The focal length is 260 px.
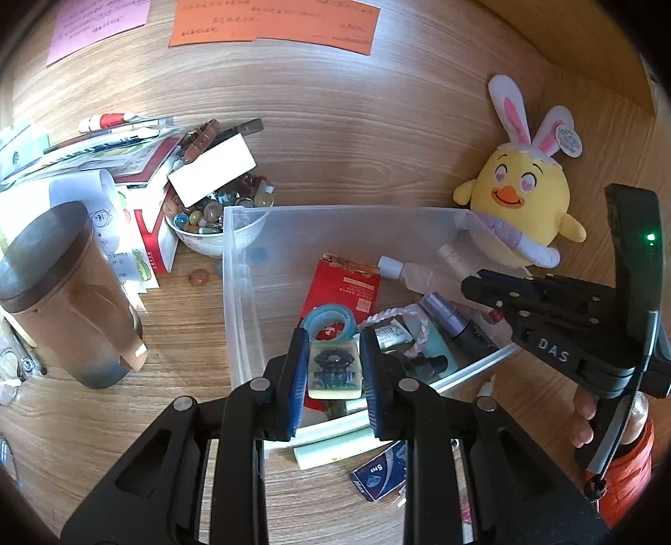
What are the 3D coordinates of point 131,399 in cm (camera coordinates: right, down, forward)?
(-15.1, 9.3, 12.7)

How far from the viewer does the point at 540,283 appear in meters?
0.156

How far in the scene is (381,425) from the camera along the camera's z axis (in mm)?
68

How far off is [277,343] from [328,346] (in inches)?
3.26

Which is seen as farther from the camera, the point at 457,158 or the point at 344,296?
the point at 457,158

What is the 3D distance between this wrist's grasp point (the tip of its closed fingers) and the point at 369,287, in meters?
0.088

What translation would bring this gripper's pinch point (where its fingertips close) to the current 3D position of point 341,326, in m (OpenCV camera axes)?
(0.004, 0.003, 0.048)

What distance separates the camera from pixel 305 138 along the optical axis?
259 millimetres

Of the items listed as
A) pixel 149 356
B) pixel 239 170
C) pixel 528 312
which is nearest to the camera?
pixel 528 312

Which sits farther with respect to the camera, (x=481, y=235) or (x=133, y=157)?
(x=481, y=235)

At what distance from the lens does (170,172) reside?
173 mm

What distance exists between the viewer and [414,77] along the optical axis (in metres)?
0.230

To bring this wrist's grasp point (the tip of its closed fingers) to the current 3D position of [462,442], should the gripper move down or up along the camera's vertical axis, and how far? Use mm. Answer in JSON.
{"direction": "down", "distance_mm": 18}

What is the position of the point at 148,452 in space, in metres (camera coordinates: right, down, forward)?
(-0.051, 0.049, 0.043)

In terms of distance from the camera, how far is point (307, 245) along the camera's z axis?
22.4 cm

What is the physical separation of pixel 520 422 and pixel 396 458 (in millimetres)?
133

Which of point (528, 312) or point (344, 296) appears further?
point (344, 296)

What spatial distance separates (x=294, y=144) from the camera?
0.853 ft

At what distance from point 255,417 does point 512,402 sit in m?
0.233

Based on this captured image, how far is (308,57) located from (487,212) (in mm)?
285

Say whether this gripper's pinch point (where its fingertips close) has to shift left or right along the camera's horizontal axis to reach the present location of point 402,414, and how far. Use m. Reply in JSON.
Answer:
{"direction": "right", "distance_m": 0.021}

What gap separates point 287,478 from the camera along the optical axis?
121mm

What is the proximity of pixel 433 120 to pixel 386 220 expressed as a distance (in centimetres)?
17.7

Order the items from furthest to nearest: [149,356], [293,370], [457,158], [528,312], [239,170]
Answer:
1. [457,158]
2. [239,170]
3. [149,356]
4. [528,312]
5. [293,370]

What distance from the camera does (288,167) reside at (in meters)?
0.277

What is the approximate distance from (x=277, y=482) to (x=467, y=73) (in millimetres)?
457

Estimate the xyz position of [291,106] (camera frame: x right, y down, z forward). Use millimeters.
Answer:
(-47, -174, 228)
